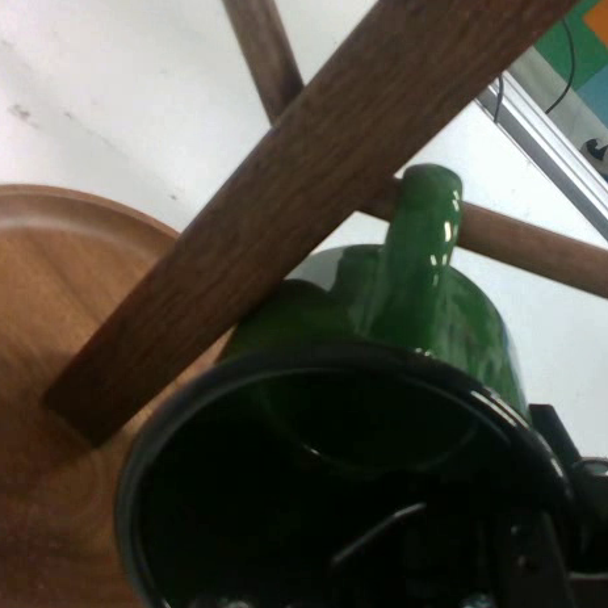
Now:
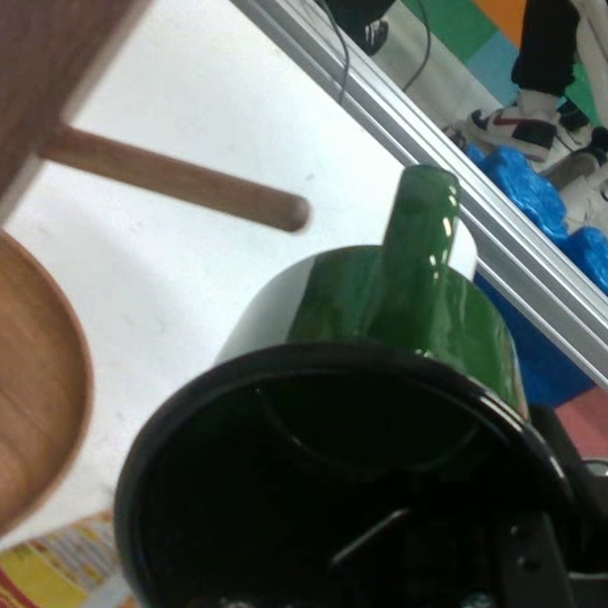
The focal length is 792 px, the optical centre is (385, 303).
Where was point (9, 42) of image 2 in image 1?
[372, 77]
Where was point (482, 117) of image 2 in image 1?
[598, 147]
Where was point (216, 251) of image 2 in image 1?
hidden
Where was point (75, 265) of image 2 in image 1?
hidden
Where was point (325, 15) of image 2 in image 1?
hidden
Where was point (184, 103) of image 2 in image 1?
hidden
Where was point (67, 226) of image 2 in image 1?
hidden
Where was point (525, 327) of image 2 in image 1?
out of view
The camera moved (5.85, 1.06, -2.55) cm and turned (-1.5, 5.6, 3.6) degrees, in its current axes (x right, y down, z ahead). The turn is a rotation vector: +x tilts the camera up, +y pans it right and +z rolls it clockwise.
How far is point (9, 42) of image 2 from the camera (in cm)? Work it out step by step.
In image 1: (372, 77)
Lens distortion: small
Without the rotation = (372, 77) rotated by (1.5, -5.6, -3.6) degrees = (279, 56)
Parallax in x = 279 - 9 = 270 px
Pixels from centre = 279 - 385 = -106 px
Depth = (focal length · move right - pixels from centre · move ahead) / parallax = (792 · 5.85 - (-106) · (-2.55)) / 270 = (4633.2 - 270.3) / 270 = 4362.9 / 270 = 16.2 cm
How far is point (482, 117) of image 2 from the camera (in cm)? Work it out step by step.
In image 1: (598, 147)
Lens distortion: small
Without the rotation = (598, 147) rotated by (1.5, -5.6, -3.6) degrees = (507, 118)
Parallax in x = 507 - 482 = 25 px
Pixels from centre = 507 - 385 = 122 px
Depth = (focal length · move right - pixels from centre · move ahead) / parallax = (792 · 5.85 - 122 · (-2.55)) / 25 = (4633.2 - (-311.1)) / 25 = 4944.3 / 25 = 197.8 cm
